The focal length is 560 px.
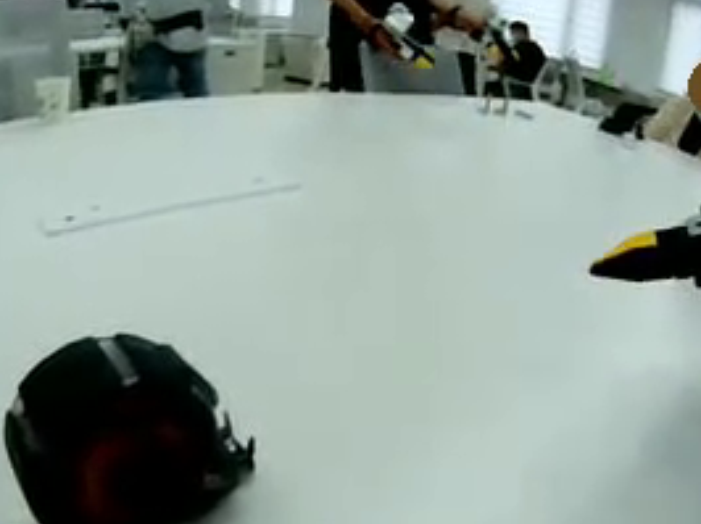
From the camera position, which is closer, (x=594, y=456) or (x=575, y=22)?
(x=594, y=456)

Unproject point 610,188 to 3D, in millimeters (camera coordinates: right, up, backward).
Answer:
(472, 142, -937)

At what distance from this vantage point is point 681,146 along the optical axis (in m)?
1.783

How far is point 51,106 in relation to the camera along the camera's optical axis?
90.4 cm

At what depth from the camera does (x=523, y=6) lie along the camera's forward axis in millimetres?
5521

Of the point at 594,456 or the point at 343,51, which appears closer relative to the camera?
the point at 594,456

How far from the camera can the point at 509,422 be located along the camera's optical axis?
12.57 inches

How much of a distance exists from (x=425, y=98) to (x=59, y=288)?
1.369 metres

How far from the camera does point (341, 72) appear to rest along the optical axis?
64.26 inches

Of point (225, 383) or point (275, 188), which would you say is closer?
point (225, 383)

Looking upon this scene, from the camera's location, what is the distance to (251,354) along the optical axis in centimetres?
35.7

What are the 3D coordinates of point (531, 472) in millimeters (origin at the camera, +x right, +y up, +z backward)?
(101, -115, -281)

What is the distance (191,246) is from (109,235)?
0.087 meters

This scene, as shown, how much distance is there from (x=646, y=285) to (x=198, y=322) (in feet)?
1.511

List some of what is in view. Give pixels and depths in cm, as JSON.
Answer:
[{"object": "tape measure", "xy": [119, 438], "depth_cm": 17.6}]

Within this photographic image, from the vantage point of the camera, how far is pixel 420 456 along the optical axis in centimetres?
28.7

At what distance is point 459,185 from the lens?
78.2cm

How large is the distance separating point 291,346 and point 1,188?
1.615 ft
